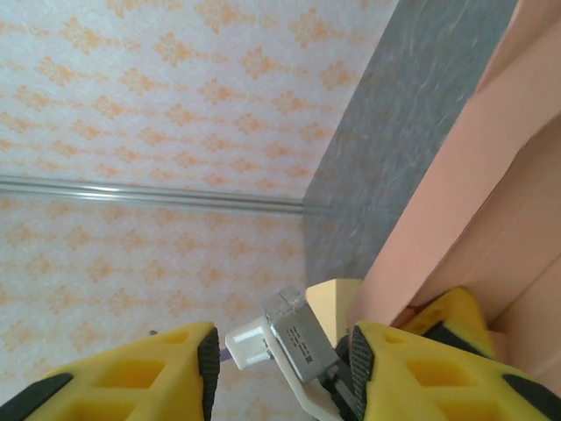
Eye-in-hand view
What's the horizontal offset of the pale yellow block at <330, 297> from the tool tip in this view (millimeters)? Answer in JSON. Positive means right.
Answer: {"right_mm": 62}
